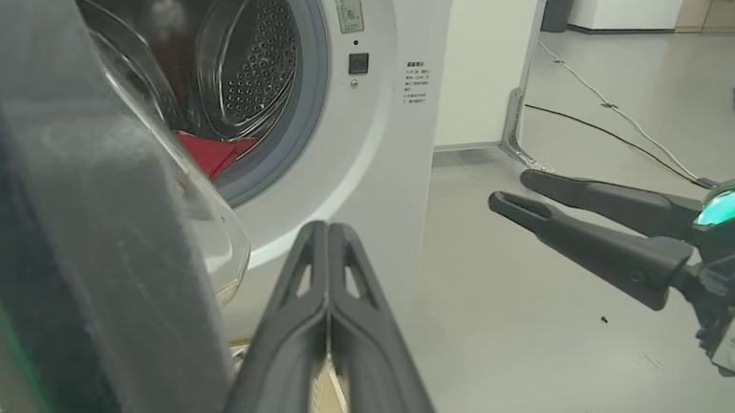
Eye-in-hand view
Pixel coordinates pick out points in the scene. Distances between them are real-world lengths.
Between the point at column 562, row 95 and the point at column 562, row 357, the distance is 136.2 centimeters.
Measured from the camera, the point at column 601, row 301 is 85.5 centimeters away.
The distance between the camera and the point at column 583, row 336 comes out to 78.1 centimeters.
Along the camera's viewing axis, the point at column 464, row 405 is 65.0 centimeters out.
